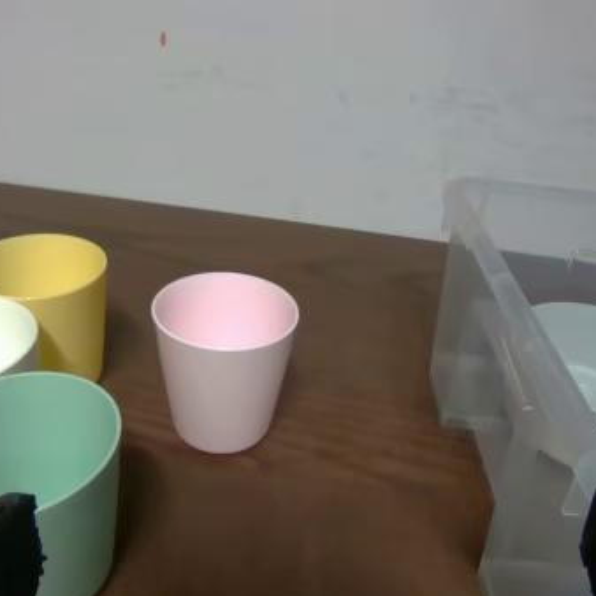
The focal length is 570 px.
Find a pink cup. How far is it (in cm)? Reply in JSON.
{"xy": [224, 313], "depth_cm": 34.2}
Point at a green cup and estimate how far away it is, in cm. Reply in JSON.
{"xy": [21, 436], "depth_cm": 25.4}
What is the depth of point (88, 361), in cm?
34.9
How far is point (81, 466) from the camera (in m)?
0.259
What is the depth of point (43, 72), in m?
0.574
